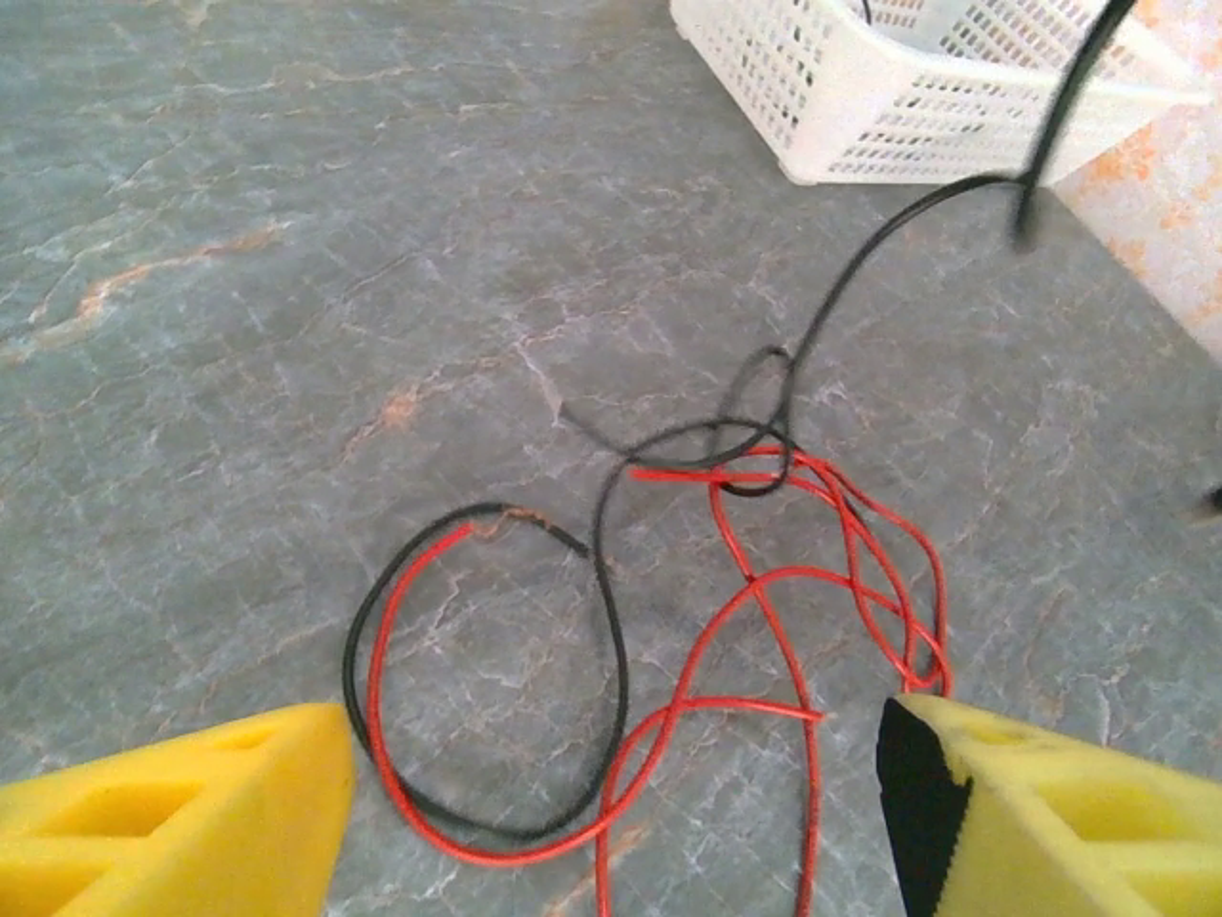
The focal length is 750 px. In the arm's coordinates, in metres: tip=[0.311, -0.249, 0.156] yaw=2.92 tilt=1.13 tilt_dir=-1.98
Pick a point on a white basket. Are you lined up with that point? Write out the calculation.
White basket: pixel (930, 94)
Going straight down, the gripper lands at: (431, 890)
Offset right in the picture ≈ 0.199 m
Offset up in the picture ≈ 0.368 m
Picture right, in the arm's axes = (cos(yaw), sin(yaw)) = (cos(2.92), sin(2.92)) = (-0.976, 0.220)
Picture up, in the arm's axes = (-sin(yaw), cos(yaw)) = (-0.220, -0.976)
Move = offset right × picture right + offset up × picture up = 0.199 × (-0.976, 0.220) + 0.368 × (-0.220, -0.976) = (-0.275, -0.315) m
Goal = tip + move = (0.311, -0.249) + (-0.275, -0.315) = (0.036, -0.564) m
Distance to move = √((-0.275)² + (-0.315)²) = 0.418 m
Lined up (within 0.02 m)? 0.418 ≥ 0.02, so no
